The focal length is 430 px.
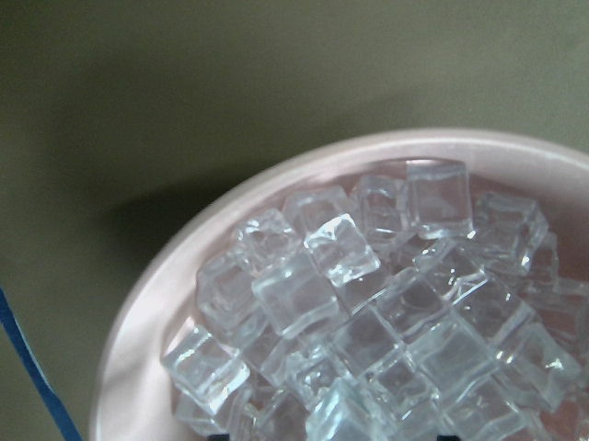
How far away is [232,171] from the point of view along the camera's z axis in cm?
20.9

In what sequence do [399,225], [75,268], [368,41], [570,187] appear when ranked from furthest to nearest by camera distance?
[75,268] > [368,41] > [399,225] > [570,187]

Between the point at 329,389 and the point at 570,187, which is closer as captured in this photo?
the point at 570,187

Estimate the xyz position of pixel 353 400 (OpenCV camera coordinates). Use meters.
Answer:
(0.022, 0.069, 0.161)

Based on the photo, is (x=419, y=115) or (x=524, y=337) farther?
(x=419, y=115)

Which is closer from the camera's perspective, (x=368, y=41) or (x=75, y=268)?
(x=368, y=41)

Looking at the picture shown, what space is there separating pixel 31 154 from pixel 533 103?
24.3 centimetres

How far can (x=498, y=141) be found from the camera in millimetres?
105

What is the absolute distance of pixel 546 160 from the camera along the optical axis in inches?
4.31

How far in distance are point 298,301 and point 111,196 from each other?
0.119 meters

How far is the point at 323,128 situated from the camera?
20.3 cm

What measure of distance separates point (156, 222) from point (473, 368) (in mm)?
159

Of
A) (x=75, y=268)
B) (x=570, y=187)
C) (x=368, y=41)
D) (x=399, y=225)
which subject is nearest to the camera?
(x=570, y=187)

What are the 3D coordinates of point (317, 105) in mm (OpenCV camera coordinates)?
(10, -54, 201)

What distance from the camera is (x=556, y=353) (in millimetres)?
158

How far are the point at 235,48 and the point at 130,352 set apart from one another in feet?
0.457

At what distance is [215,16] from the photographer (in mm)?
195

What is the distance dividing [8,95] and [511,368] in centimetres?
25.4

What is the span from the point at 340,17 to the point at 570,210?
0.125m

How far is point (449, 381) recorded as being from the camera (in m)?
0.160

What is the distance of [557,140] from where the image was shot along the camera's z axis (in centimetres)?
19.9

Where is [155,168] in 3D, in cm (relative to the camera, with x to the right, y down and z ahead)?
(-7.0, -2.5, 21.1)

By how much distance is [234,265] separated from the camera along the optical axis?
0.162 m
